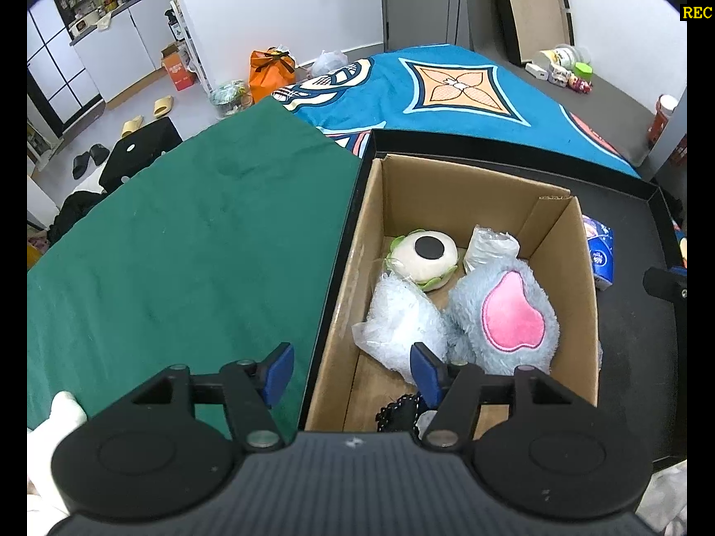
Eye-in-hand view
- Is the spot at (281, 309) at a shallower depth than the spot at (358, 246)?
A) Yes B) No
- B
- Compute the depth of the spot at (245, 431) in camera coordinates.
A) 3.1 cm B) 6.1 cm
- B
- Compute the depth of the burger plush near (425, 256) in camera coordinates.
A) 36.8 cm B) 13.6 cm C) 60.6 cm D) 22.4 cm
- D
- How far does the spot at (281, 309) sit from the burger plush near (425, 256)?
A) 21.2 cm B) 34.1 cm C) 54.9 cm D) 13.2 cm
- D
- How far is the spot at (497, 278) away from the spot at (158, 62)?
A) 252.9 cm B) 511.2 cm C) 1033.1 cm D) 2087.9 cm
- A
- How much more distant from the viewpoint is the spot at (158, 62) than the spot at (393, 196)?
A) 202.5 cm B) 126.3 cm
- B
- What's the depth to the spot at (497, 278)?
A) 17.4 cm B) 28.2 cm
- A
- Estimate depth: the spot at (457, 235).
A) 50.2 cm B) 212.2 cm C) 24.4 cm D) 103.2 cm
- C
